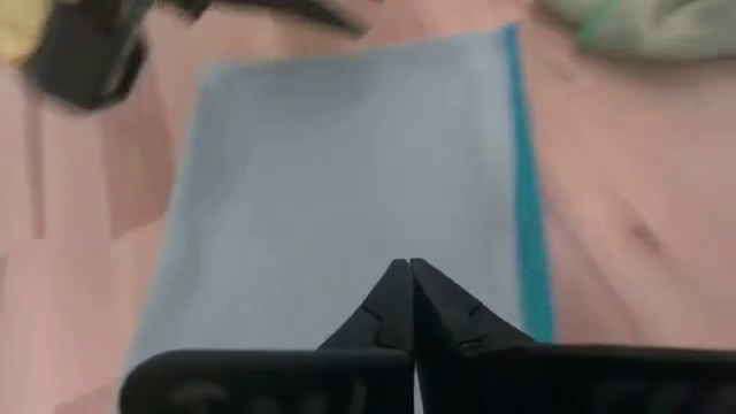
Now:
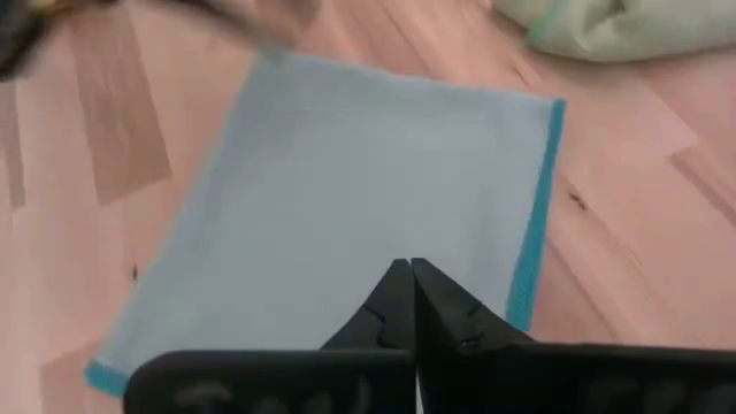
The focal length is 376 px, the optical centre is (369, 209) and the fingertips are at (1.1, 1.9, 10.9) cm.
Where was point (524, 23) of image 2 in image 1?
[576, 18]
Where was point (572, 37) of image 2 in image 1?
[637, 30]
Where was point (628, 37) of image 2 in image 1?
[707, 27]
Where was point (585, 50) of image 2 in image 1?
[655, 43]
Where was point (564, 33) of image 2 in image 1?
[626, 26]
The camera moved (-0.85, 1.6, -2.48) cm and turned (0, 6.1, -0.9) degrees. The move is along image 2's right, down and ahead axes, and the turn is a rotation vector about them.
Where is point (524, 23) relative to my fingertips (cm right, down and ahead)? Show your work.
Match in image 1: (576, 18)
Lens distortion: small
Corrected for the turn = (576, 18) rotated by (0, -6.1, 0.9) degrees = (529, 30)
Shift in y = 30 - 23 = 7 px, too small to triangulate
Depth by eye ≈ 21.7 cm
Right of the camera ≈ 9.1 cm
Down from the camera ≈ -10.8 cm
From the fingertips = (right, down, depth) - fingertips = (9.1, -10.8, 21.7) - (1.1, 1.9, 10.9) = (8.0, -12.7, 10.8) cm
Is that point where the fingertips would close? no
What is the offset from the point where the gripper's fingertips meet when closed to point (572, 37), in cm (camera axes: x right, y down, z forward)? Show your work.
Match in image 1: (637, 30)
Lens distortion: small
Corrected for the turn = (637, 30) rotated by (0, -6.1, 0.9) degrees = (583, 45)
Shift in x = 583 - 572 = 11 px
Pixels from centre = 583 - 369 = 214 px
Depth = (focal length · move right - pixels from centre · move ahead) / shift = (376 · (-0.85) - 214 · (-2.48)) / 11 = (-319.6 - (-530.72)) / 11 = 211.12 / 11 = 19.2 cm
Right of the camera ≈ 10.5 cm
Down from the camera ≈ -8.9 cm
From the fingertips = (right, down, depth) - fingertips = (10.5, -8.9, 19.2) - (1.1, 1.9, 10.9) = (9.4, -10.8, 8.3) cm
Is that point where the fingertips would close? no
